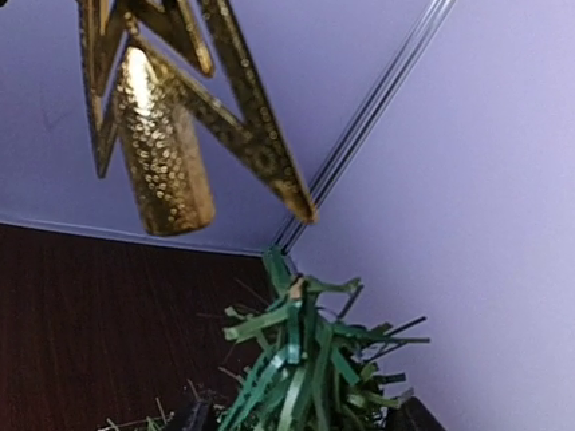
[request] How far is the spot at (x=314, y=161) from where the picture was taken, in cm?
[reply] That's 86 cm.
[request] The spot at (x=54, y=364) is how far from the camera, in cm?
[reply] Somewhere near 50 cm.
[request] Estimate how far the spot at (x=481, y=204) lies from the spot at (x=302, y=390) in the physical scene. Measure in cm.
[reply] My estimate is 62 cm.
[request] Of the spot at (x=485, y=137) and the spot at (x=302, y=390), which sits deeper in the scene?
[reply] The spot at (x=485, y=137) is further.
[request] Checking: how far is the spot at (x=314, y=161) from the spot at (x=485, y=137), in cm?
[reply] It comes to 34 cm.
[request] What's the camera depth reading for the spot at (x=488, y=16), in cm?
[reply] 64 cm or so.
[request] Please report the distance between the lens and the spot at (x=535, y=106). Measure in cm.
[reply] 57 cm.
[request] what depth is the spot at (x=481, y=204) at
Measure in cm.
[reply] Depth: 63 cm.
